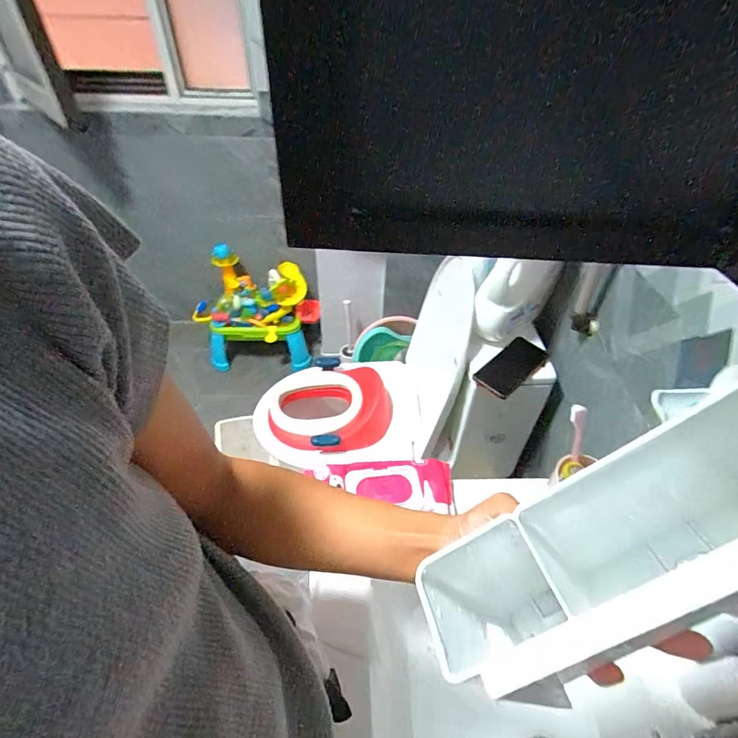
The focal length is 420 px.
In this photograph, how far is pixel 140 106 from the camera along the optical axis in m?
1.373

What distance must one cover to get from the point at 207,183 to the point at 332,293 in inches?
23.02

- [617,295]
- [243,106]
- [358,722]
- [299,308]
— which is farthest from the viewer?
[299,308]

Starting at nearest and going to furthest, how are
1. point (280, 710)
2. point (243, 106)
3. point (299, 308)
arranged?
1. point (280, 710)
2. point (243, 106)
3. point (299, 308)

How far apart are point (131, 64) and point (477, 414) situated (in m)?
1.652

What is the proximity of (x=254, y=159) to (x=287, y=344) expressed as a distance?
0.706m

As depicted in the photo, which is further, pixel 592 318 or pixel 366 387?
pixel 366 387

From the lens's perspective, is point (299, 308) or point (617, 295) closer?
point (617, 295)

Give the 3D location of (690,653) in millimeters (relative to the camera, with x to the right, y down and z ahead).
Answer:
(163, 144, 211)

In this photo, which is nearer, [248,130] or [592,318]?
[592,318]

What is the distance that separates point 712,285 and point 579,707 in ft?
1.717

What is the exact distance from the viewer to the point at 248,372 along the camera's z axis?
1.815 metres

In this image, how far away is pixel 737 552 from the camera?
0.142 m

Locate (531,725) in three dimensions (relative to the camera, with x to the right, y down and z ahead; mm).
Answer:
(197, 433, 504)

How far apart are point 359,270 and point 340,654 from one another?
50.17 inches

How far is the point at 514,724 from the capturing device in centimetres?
51.0

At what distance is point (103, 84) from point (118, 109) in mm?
108

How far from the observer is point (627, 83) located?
0.163 m

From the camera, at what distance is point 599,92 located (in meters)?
0.163

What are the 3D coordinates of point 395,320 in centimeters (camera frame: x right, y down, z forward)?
(9.9, -18.0, 153.5)

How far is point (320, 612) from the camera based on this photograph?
1.542 ft

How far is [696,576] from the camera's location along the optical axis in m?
0.145

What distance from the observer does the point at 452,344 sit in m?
1.073
